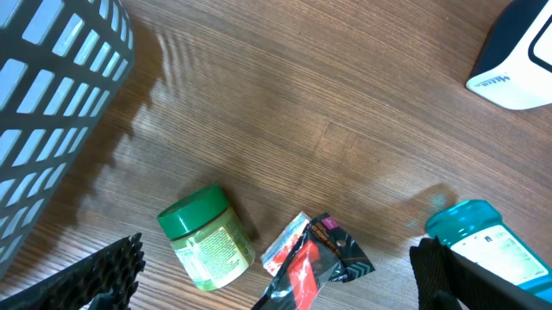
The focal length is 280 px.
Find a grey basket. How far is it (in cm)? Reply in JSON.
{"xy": [67, 54], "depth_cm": 15.8}
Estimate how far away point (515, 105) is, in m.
0.339
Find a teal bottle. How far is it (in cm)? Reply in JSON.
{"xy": [470, 229], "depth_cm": 29.9}
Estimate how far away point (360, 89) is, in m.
0.328
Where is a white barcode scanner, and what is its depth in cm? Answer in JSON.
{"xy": [511, 78], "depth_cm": 30.0}
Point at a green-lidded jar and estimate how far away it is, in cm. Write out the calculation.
Location: (200, 224)
Opposite edges: (178, 256), (240, 222)
Size in the image = √((240 − 178)² + (256 − 222)²) = 71 px
True size ≈ 6.2 cm
Distance = focal length × true size / size in the image = 280 × 6.2 / 71 = 24.5 cm
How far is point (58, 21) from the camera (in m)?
0.138
